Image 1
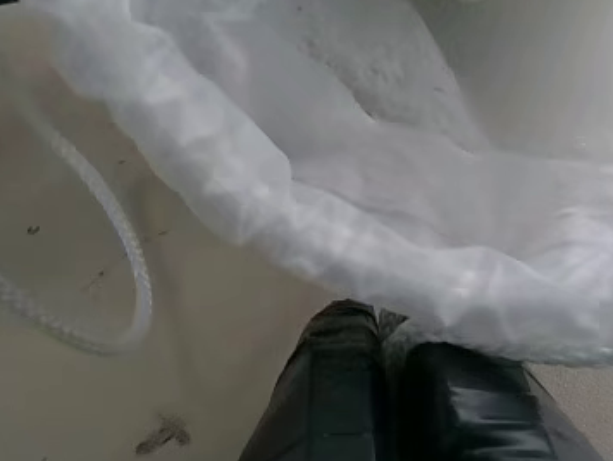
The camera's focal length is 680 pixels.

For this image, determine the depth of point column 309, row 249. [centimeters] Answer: 7.5
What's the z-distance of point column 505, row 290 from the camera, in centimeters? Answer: 7.0
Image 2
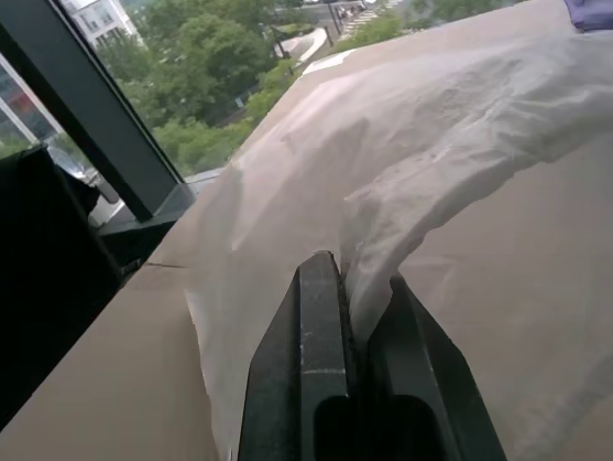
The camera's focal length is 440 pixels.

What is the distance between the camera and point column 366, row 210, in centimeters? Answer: 7.9
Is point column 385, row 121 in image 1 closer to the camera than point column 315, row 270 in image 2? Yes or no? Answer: No.
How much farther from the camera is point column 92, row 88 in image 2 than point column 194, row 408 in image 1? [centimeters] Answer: 72.3
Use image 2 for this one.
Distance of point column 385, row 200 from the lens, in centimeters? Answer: 7.7
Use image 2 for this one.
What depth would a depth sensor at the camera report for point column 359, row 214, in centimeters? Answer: 7.9
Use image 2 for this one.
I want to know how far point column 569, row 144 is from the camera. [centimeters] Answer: 7.5
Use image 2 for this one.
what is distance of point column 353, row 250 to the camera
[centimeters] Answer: 7.6
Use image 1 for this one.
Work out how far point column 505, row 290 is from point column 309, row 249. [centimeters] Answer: 2.2
